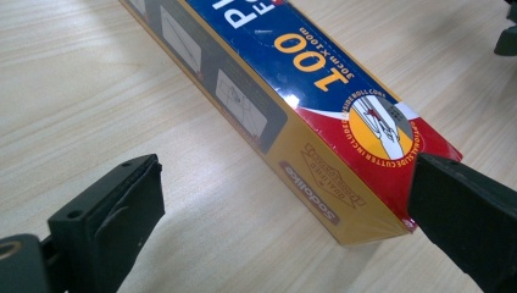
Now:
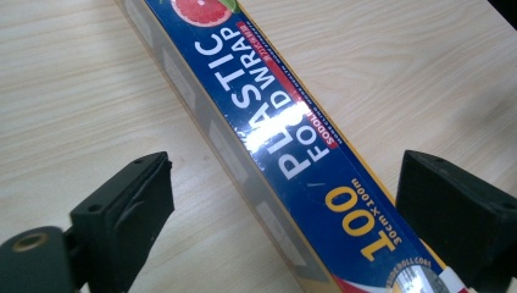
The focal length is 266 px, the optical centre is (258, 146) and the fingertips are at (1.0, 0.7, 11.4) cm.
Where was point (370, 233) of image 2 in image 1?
[321, 70]
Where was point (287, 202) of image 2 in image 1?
[235, 45]
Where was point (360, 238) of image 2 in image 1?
[312, 73]
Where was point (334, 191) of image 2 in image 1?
[283, 36]
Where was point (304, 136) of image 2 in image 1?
out of view
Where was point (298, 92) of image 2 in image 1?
out of view
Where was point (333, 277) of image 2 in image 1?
[288, 106]
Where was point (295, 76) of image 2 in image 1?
out of view
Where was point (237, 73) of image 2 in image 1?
out of view
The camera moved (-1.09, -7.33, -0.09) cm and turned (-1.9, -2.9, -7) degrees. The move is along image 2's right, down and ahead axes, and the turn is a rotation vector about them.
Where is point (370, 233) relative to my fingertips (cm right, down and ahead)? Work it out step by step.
In image 1: (321, 70)
Lens distortion: small
Corrected for the turn = (321, 70) rotated by (1.9, 2.9, 7) degrees = (346, 69)
Parallax in y = 69 - 233 = -164 px
Pixels from centre = 69 - 146 = -77 px
Depth = (focal length * move down - pixels from centre * move ahead) / parallax = (266 * (-7.33) - (-77) * (-0.09)) / (-164) = (-1949.78 - 6.93) / (-164) = -1956.71 / (-164) = 11.9 cm
Right of the camera = (x - centre x) * depth / focal length = (370 - 258) * 11.9 / 266 = 5.0 cm
Down from the camera = (y - centre y) * depth / focal length = (233 - 146) * 11.9 / 266 = 3.9 cm
Offset = (right, down, depth) - fingertips = (5.0, 3.9, 11.9) - (1.0, 0.7, 11.4) = (4.0, 3.2, 0.5) cm
Between the fingers? no
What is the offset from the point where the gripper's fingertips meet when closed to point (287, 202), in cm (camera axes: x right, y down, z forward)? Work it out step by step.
In image 1: (235, 45)
Lens distortion: small
Corrected for the turn = (235, 45) rotated by (1.9, 2.9, 7) degrees = (261, 34)
Parallax in y = 34 - 202 = -168 px
Pixels from centre = 34 - 146 = -112 px
Depth = (focal length * move down - pixels from centre * move ahead) / parallax = (266 * (-7.33) - (-112) * (-0.09)) / (-168) = (-1949.78 - 10.08) / (-168) = -1959.86 / (-168) = 11.7 cm
Right of the camera = (x - centre x) * depth / focal length = (287 - 258) * 11.7 / 266 = 1.3 cm
Down from the camera = (y - centre y) * depth / focal length = (202 - 146) * 11.7 / 266 = 2.5 cm
Offset = (right, down, depth) - fingertips = (1.3, 2.5, 11.7) - (1.0, 0.7, 11.4) = (0.3, 1.8, 0.3) cm
Between the fingers? maybe
